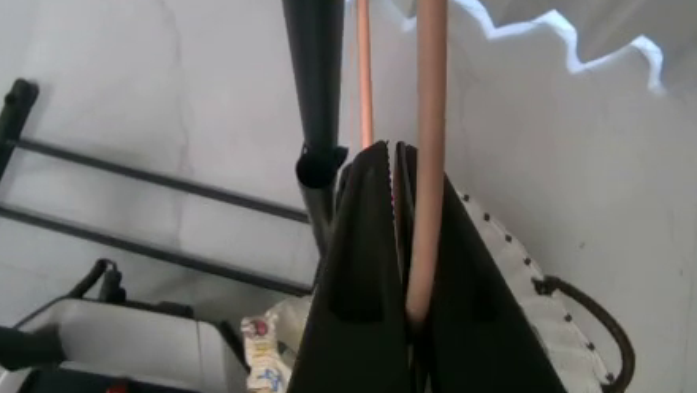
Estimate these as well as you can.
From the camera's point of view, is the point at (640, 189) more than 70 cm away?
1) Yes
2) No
1) Yes
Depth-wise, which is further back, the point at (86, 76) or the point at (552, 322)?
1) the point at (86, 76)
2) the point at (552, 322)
1) the point at (86, 76)
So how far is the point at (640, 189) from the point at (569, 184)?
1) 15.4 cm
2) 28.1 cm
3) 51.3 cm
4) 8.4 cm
1) 15.4 cm
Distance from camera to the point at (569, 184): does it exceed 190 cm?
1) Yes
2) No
2) No
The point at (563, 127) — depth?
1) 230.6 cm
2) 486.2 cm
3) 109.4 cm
3) 109.4 cm
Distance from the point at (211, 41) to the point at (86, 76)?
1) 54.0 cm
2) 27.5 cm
2) 27.5 cm
